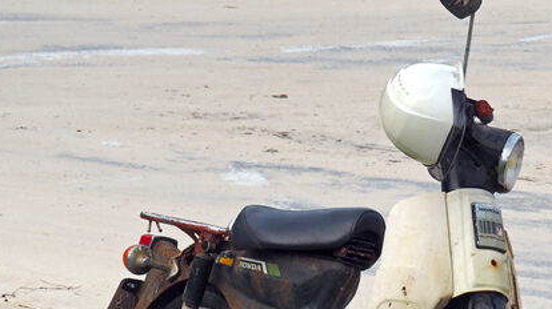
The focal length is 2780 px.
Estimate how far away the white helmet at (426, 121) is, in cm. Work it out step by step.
Opposite edges: (427, 63), (427, 167)
Physical size ≈ 30.9 cm
Size in pixels = 167 − 63 = 104 px
Depth = focal length × physical size ÷ size in pixels = 2780 × 30.9 ÷ 104 = 826.0 cm
